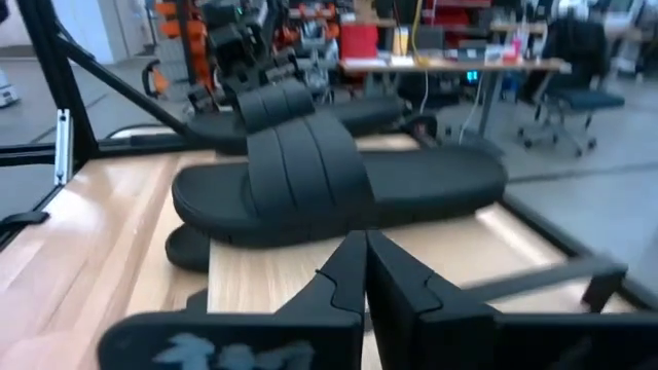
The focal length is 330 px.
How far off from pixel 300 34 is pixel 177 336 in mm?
2130

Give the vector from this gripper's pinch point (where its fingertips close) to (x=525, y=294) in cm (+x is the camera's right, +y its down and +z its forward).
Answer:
(9.1, 3.8, 6.1)

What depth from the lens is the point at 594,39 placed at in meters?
2.46

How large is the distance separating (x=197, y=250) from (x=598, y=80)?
3.32 meters

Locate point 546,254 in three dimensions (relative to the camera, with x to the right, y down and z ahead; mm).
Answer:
(269, 86, 406)

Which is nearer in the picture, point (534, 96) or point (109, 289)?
point (109, 289)

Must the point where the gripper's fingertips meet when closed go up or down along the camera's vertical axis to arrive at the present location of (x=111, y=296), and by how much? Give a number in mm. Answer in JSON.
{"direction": "down", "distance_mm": 104}

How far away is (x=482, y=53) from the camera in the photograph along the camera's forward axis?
2153 millimetres

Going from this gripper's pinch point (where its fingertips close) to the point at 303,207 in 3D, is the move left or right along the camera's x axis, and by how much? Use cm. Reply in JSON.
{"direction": "left", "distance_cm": 2.7}

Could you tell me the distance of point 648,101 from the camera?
3626 millimetres

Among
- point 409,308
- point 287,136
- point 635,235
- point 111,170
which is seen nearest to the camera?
point 409,308

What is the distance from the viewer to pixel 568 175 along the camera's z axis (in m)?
2.26

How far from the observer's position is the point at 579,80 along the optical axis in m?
2.58

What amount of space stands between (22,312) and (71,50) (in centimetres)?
45.6

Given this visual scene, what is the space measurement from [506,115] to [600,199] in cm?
160.9

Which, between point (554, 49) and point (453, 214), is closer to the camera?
point (453, 214)

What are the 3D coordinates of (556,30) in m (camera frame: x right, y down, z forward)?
(1.764, -1.209, 2.539)

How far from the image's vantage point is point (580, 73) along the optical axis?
256.6 cm

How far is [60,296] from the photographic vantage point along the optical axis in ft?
1.18

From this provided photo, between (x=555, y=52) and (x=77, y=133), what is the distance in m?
3.15

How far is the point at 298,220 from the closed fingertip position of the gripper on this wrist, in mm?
102

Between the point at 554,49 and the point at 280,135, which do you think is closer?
the point at 280,135

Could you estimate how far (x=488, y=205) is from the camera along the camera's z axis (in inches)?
10.06

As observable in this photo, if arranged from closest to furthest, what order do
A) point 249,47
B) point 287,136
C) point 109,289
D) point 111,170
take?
1. point 287,136
2. point 109,289
3. point 249,47
4. point 111,170

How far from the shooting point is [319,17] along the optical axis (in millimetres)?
1965

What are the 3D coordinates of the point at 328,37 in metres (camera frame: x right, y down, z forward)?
(-0.012, -0.921, 2.044)

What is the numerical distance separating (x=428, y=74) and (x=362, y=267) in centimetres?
257.9
